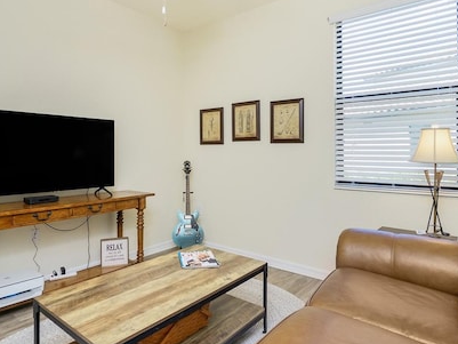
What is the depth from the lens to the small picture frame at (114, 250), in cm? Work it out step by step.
Edges: (114, 237), (114, 266)
True size parallel to the image plane ≈ 28.3 cm
Apparent size = 266 − 237 = 29 px
Focal length ≈ 320 px
Depth = focal length × true size / apparent size = 320 × 28.3 / 29 = 312.3 cm
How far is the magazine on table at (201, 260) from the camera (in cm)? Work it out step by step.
Edges: (178, 259), (216, 258)
True size parallel to the image plane ≈ 24.8 cm
Apparent size = √((216 − 178)² + (259 − 258)²) = 38 px
Depth = focal length × true size / apparent size = 320 × 24.8 / 38 = 208.8 cm
